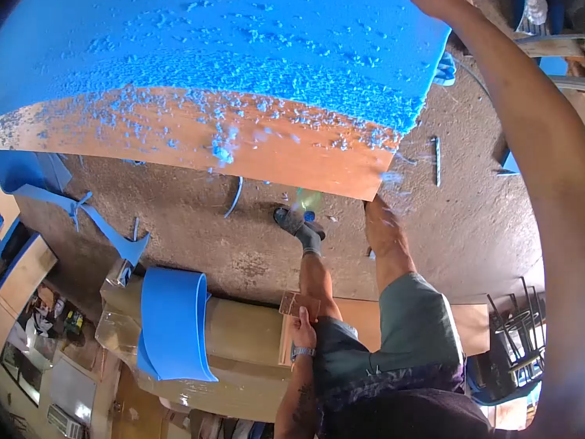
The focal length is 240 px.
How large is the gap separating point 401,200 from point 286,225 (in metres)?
0.492

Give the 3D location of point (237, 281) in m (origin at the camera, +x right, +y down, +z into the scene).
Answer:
(-0.340, 0.377, 1.418)

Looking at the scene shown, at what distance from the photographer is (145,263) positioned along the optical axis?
56.16 inches

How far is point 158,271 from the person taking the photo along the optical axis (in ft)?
4.311

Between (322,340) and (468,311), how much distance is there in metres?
1.875

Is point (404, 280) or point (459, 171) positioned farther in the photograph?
point (459, 171)

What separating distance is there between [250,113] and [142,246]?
1261 millimetres

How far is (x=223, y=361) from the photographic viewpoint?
182.1 cm

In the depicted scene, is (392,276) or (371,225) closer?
(392,276)

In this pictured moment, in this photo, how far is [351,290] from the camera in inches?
55.13

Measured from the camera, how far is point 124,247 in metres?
1.269

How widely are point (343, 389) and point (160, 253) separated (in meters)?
1.293

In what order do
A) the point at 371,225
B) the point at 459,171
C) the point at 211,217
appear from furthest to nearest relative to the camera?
the point at 211,217 → the point at 459,171 → the point at 371,225

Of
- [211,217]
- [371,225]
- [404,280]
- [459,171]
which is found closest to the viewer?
[404,280]

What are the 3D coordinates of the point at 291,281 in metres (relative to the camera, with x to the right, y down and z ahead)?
(-0.007, 0.353, 1.348)

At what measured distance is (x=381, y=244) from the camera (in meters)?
0.586

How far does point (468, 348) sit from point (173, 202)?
2.547m

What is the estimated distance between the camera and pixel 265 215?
1.034 meters

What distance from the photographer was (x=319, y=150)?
1.383ft

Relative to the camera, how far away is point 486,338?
149.2 cm

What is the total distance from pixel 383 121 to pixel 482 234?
1126 mm

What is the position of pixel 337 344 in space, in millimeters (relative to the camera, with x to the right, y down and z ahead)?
(106, 311, 534)
